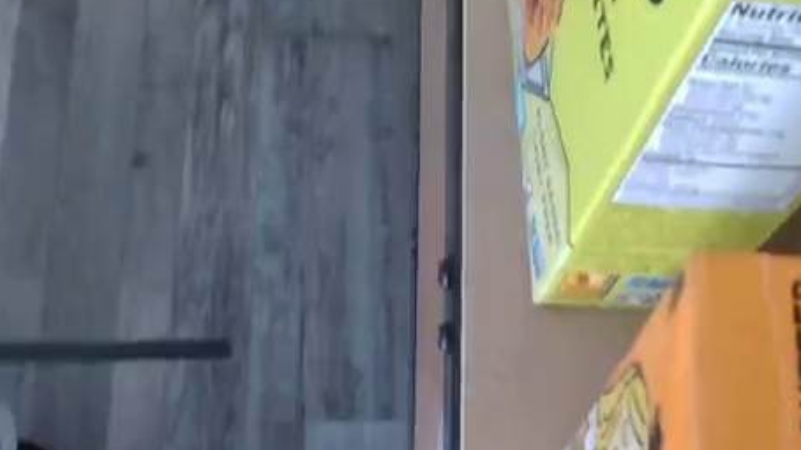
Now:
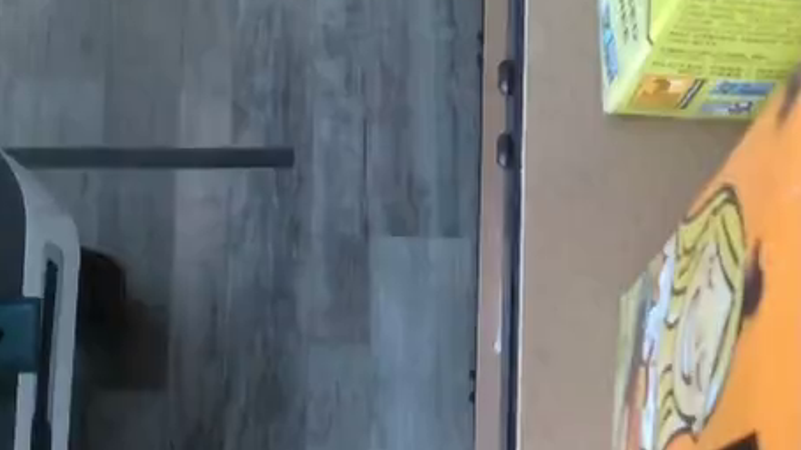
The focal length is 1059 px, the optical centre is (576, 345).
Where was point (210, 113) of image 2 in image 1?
[149, 307]
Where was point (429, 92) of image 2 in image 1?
[365, 283]
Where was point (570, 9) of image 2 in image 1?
[503, 217]
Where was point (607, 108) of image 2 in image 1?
[536, 299]
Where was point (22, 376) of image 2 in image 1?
out of view
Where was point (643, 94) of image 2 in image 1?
[566, 287]
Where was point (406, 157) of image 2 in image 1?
[342, 345]
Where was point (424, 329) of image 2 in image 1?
out of view
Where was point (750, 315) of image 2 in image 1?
out of view
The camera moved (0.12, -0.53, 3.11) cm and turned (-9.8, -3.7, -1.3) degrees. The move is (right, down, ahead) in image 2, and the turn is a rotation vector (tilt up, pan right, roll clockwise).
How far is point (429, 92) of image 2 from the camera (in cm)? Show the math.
In image 1: (365, 283)
Lens distortion: small
With the camera's turn undone = (365, 283) rotated by (9.8, 3.7, 1.3) degrees = (435, 95)
Disparity in x = 435 - 429 = 6 px, too small to triangulate
Depth by eye ≈ 100.0 cm
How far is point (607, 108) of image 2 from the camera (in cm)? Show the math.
In image 1: (536, 299)
Lens distortion: small
With the camera's turn undone = (536, 299) rotated by (9.8, 3.7, 1.3) degrees = (608, 114)
Disparity in y = 114 - 108 = 6 px, too small to triangulate
Depth by eye ≈ 25.9 cm
